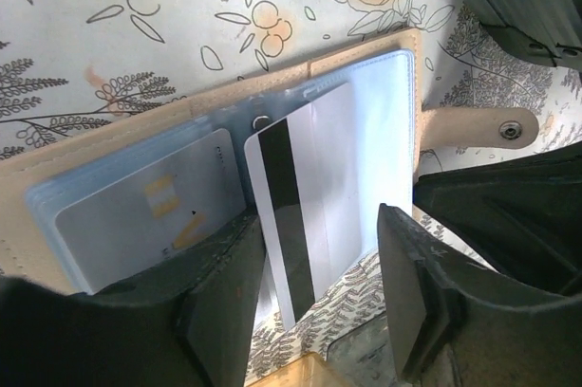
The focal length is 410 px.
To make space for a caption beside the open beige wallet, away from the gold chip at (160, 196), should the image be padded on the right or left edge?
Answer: left
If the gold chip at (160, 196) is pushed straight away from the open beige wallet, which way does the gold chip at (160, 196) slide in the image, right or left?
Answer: right
